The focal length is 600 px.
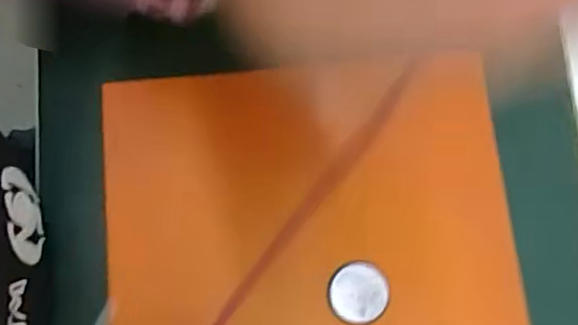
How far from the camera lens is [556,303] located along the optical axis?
0.323 m

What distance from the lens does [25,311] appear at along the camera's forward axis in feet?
0.857

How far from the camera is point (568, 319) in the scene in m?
0.320

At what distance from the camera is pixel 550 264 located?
324mm

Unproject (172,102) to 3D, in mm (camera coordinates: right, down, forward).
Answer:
(-61, -31, 320)

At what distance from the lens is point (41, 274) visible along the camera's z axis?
0.282m

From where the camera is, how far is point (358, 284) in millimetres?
288

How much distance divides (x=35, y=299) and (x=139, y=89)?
118mm

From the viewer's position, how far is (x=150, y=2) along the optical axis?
0.259 m

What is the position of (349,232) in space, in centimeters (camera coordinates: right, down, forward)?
(2.9, 3.4, 28.9)

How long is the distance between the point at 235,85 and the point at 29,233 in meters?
0.123

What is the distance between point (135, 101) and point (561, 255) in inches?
9.47

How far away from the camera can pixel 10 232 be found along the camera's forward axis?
25.7 cm

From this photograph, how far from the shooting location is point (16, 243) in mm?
260

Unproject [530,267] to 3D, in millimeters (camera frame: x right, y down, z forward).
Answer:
(132, 58, 328)
